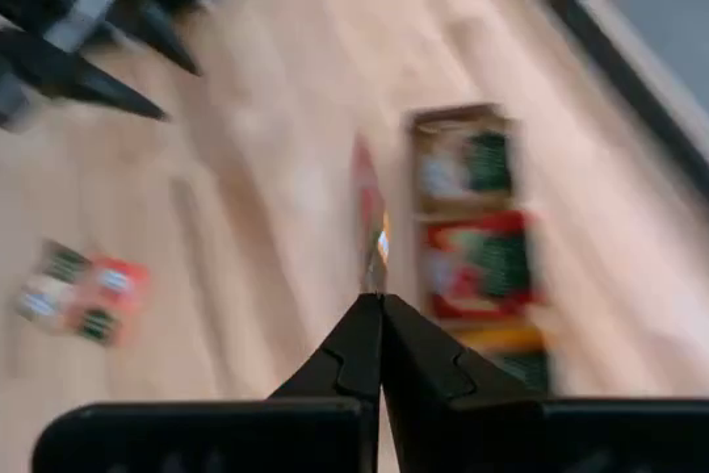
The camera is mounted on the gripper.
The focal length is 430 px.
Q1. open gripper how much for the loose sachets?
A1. 3.0in

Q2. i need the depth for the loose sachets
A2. 16.4in

